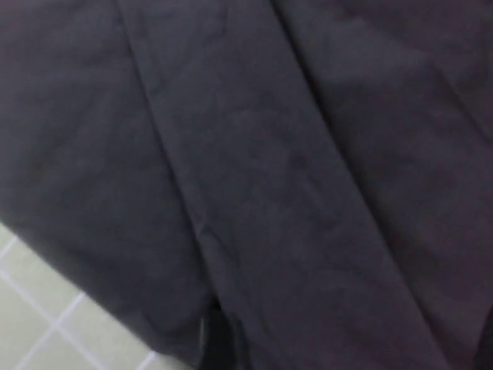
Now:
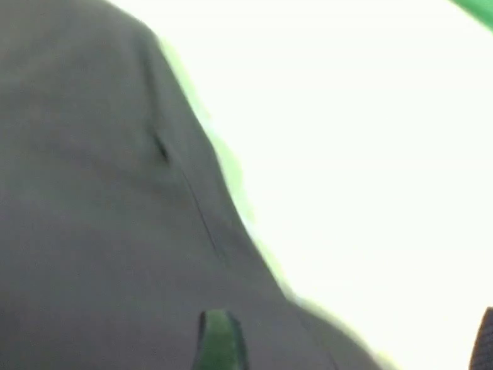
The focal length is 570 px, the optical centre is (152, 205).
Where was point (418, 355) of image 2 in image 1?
out of view
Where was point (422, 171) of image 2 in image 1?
out of view
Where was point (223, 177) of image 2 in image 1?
out of view
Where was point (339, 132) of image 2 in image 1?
out of view
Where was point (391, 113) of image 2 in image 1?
out of view
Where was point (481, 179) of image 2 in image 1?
out of view
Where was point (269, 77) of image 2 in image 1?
out of view
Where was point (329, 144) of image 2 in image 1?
out of view
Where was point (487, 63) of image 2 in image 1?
out of view
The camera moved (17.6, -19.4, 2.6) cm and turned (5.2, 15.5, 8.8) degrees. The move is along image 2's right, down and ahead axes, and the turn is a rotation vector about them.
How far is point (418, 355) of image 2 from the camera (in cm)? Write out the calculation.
In image 1: out of view, so can't triangulate
Depth ~ 31.1 cm
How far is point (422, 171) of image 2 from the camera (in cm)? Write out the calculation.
In image 1: out of view, so can't triangulate
Depth ~ 33.2 cm
